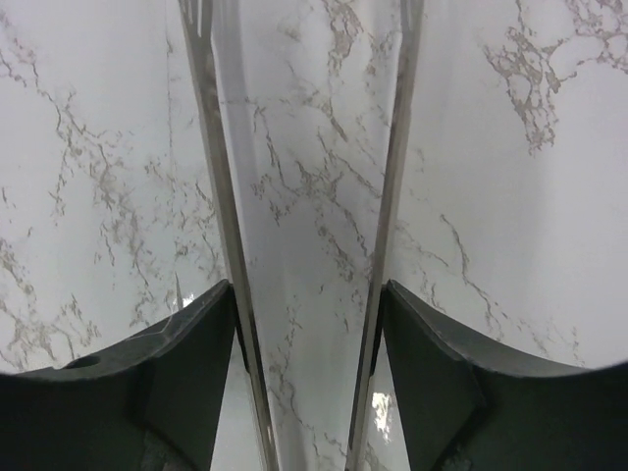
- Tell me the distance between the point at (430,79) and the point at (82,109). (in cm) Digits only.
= 14
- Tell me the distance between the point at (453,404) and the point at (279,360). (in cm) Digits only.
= 9
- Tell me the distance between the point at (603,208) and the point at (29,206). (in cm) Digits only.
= 24
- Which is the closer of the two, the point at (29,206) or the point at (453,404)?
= point at (453,404)
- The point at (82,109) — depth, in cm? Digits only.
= 15
